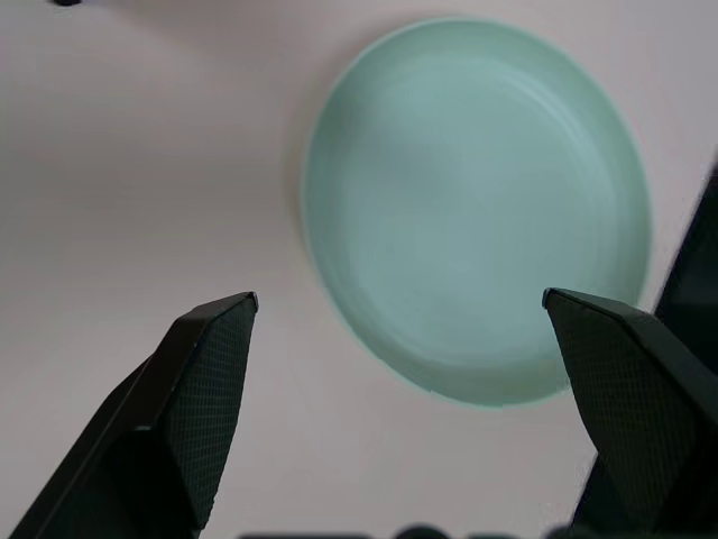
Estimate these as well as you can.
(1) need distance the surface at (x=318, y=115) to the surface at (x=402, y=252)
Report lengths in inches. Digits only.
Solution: 3.0
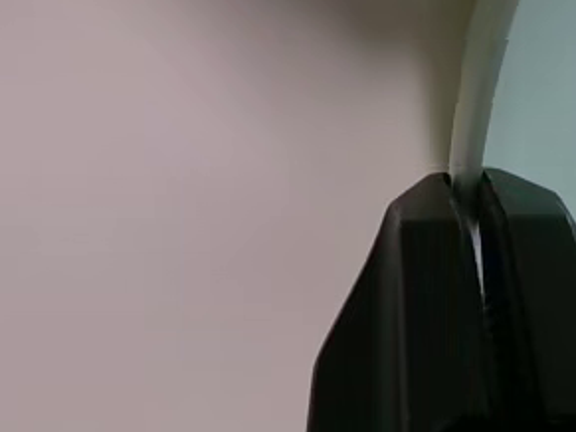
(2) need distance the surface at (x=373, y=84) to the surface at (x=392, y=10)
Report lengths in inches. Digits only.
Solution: 0.5
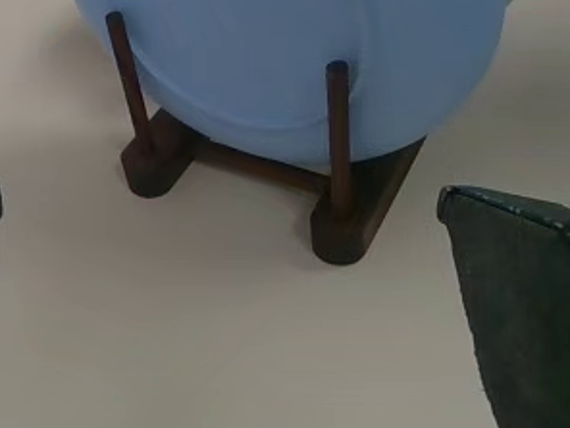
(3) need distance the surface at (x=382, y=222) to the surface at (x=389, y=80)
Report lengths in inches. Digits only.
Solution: 3.1
